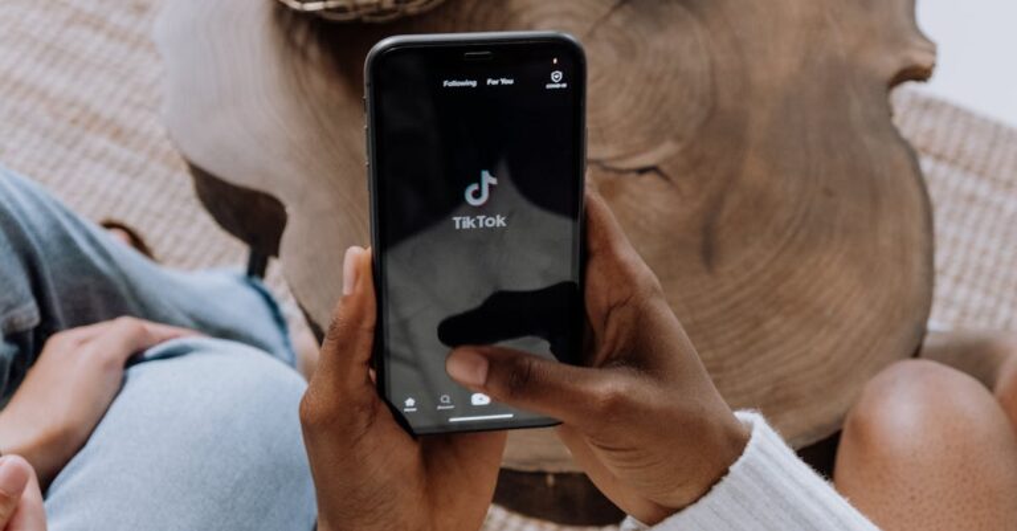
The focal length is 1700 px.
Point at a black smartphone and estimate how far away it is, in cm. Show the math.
Location: (472, 211)
Edges: (460, 429), (487, 36)
Apparent size = √((487 - 460)² + (429 - 36)²) = 394 px
Real size ≈ 14.6 cm
Distance = focal length · real size / apparent size = 1700 · 14.6 / 394 = 63.0 cm
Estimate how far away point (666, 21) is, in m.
0.85
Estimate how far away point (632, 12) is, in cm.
85.4
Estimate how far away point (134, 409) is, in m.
0.76
